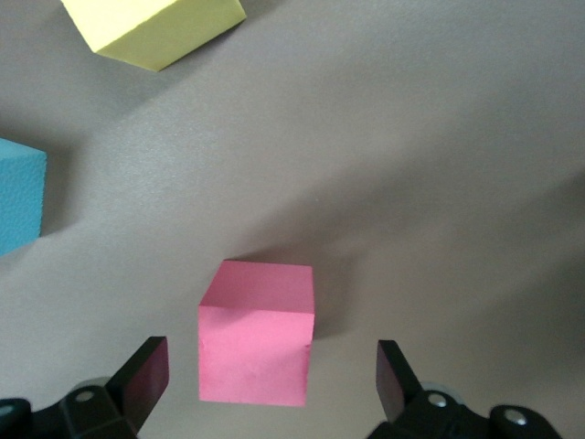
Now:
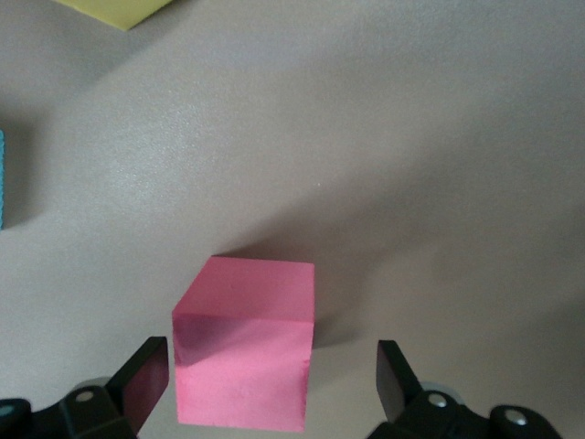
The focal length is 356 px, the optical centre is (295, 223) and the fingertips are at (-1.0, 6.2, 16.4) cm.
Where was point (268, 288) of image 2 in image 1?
[274, 287]
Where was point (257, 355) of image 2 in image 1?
[267, 342]
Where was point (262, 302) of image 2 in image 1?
[270, 298]
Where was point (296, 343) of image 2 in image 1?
[299, 331]
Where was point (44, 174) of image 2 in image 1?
[79, 189]
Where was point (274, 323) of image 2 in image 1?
[281, 315]
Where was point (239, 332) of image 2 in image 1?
[252, 323]
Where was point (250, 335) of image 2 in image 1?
[261, 325]
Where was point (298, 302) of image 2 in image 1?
[300, 297]
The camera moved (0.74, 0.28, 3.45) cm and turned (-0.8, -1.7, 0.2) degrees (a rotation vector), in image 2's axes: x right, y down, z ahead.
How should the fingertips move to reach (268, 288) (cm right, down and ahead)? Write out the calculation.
In image 1: (274, 287)
Lens distortion: small
Without the rotation = (274, 287) rotated by (0.8, 1.7, -0.2) degrees = (285, 282)
Disparity in x = 285 − 268 = 17 px
Pixels from centre = 285 − 295 = -10 px
Depth = (focal length × move right − pixels from centre × move ahead) ÷ disparity = (356 × 0.74 − (-10) × 3.45) ÷ 17 = (263.44 − (-34.5)) ÷ 17 = 297.94 ÷ 17 = 17.5 cm
Right of the camera = (x − centre x) × depth ÷ focal length = (268 − 295) × 17.5 ÷ 356 = -1.3 cm
Down from the camera = (y − centre y) × depth ÷ focal length = (288 − 223) × 17.5 ÷ 356 = 3.2 cm
Offset = (right, down, depth) − fingertips = (-1.3, 3.2, 17.5) − (-1.0, 6.2, 16.4) = (-0.3, -3.0, 1.1) cm
Is that point where the fingertips would close? no
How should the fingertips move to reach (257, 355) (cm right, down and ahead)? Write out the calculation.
In image 1: (267, 342)
Lens distortion: small
Without the rotation = (267, 342) rotated by (0.8, 1.7, -0.2) degrees = (278, 336)
Disparity in x = 278 − 257 = 21 px
Pixels from centre = 278 − 295 = -17 px
Depth = (focal length × move right − pixels from centre × move ahead) ÷ disparity = (356 × 0.74 − (-17) × 3.45) ÷ 21 = (263.44 − (-58.65)) ÷ 21 = 322.09 ÷ 21 = 15.3 cm
Right of the camera = (x − centre x) × depth ÷ focal length = (257 − 295) × 15.3 ÷ 356 = -1.6 cm
Down from the camera = (y − centre y) × depth ÷ focal length = (355 − 223) × 15.3 ÷ 356 = 5.7 cm
Offset = (right, down, depth) − fingertips = (-1.6, 5.7, 15.3) − (-1.0, 6.2, 16.4) = (-0.6, -0.5, -1.1) cm
Is that point where the fingertips would close? yes
